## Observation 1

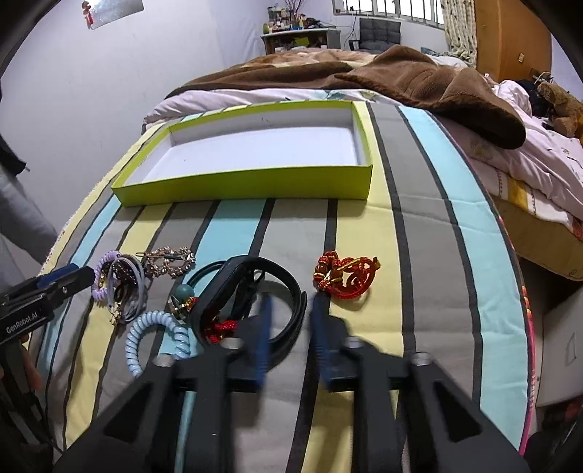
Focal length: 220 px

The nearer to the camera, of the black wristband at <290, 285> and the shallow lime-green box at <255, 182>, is the black wristband.
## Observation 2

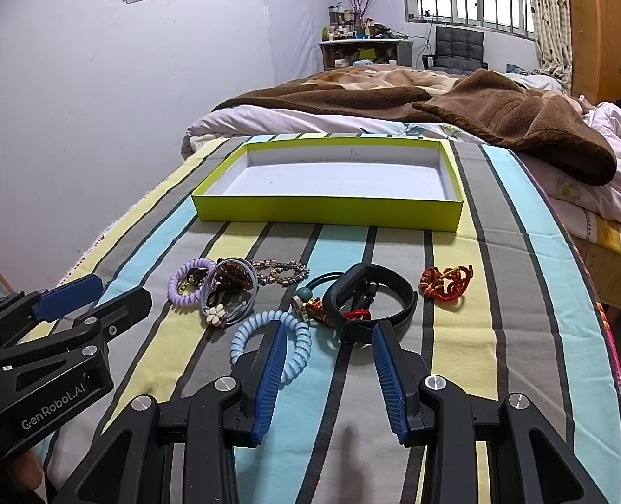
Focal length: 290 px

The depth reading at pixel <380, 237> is 25.2 centimetres.
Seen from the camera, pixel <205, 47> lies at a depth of 124.3 centimetres.
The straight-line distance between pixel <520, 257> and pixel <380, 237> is 13.3 centimetres.
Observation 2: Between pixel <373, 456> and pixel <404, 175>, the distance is 30.3 centimetres.
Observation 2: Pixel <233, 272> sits 21.1 centimetres from the camera.
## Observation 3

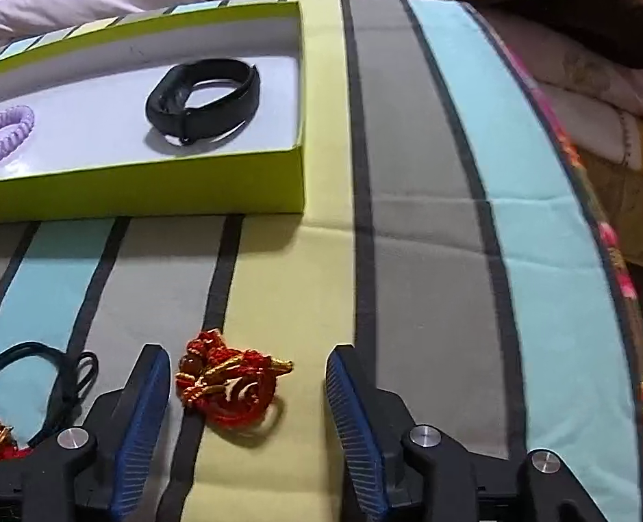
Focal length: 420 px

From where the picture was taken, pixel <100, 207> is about 16.3 centimetres away.
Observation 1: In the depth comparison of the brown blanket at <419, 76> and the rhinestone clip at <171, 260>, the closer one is the rhinestone clip.
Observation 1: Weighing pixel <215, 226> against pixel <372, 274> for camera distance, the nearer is pixel <372, 274>.
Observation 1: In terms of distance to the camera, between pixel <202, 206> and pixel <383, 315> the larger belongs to pixel <202, 206>.
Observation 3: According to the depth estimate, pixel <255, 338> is 13.9 centimetres from the camera.
